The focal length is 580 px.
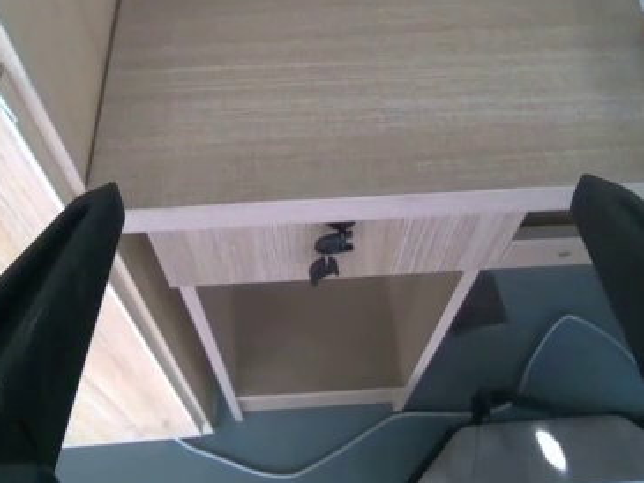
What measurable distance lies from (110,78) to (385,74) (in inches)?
8.39

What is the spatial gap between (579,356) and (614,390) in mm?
78

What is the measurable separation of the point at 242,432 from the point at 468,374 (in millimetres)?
415

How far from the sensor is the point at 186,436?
3.271ft

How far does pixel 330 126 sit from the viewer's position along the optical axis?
0.42m

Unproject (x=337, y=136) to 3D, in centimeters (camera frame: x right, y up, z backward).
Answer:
(1.1, 7.5, -41.5)

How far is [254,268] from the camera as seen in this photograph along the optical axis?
0.48 m

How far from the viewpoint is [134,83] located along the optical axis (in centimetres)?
43.4

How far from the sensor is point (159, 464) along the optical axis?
973 mm

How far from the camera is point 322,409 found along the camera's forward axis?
103.0 cm

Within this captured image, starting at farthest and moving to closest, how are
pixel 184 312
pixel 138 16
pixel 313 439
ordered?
1. pixel 313 439
2. pixel 184 312
3. pixel 138 16

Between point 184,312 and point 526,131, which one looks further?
point 184,312

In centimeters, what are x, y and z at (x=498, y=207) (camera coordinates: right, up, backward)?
(12.3, 2.4, -41.0)

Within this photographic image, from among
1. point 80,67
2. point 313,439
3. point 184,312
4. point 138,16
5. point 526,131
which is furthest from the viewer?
point 313,439

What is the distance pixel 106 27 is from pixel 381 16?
0.23 meters

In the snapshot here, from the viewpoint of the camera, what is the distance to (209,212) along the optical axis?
0.38 m

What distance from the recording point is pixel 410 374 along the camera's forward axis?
2.814ft

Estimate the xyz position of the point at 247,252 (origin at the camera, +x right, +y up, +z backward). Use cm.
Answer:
(-5.8, -0.9, -45.3)

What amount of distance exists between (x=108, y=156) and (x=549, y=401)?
0.92 m

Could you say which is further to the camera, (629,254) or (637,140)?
(637,140)

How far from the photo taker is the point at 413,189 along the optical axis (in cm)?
39.4

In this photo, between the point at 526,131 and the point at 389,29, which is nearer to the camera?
the point at 526,131

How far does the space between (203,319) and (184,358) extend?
5.16 inches
